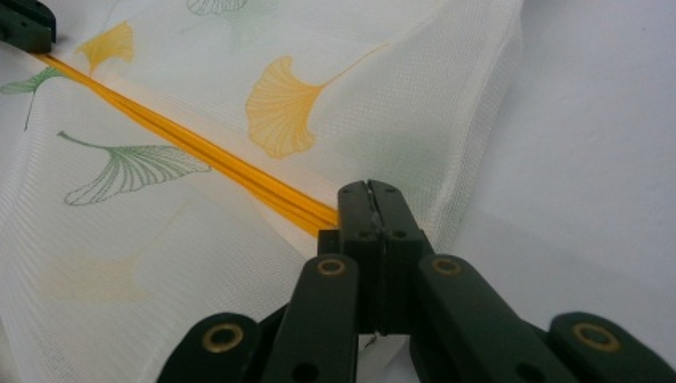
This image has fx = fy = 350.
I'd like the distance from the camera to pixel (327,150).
Roughly 10.9 cm.
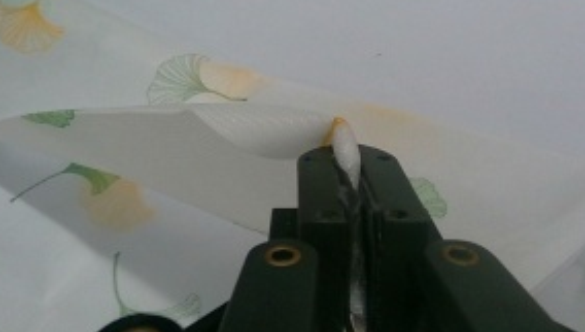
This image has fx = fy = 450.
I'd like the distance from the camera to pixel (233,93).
Roughly 27.1 cm.
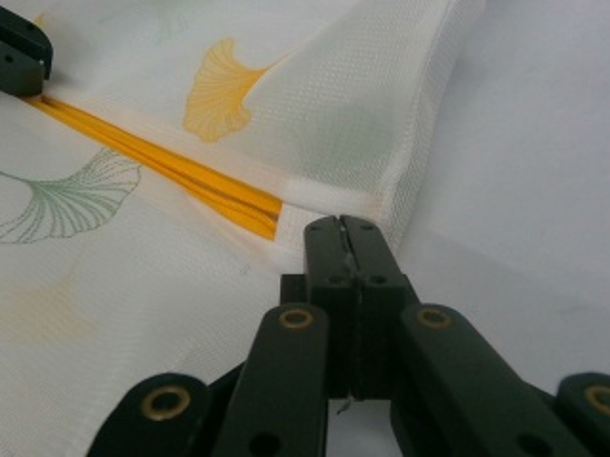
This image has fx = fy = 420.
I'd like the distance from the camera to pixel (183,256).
Roughly 11.3 cm.
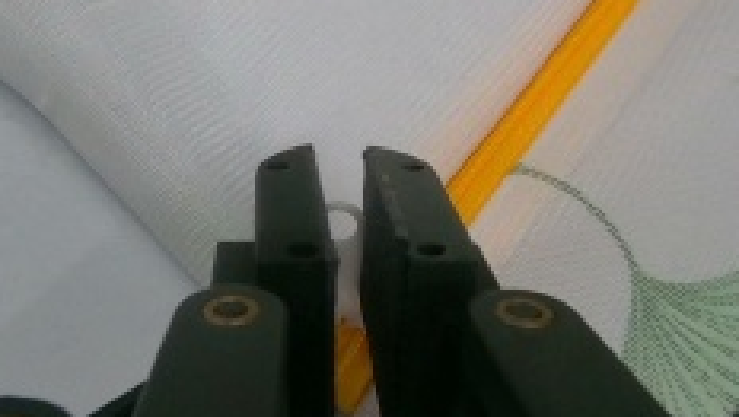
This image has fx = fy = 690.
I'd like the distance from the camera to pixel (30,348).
Roughly 11.3 cm.
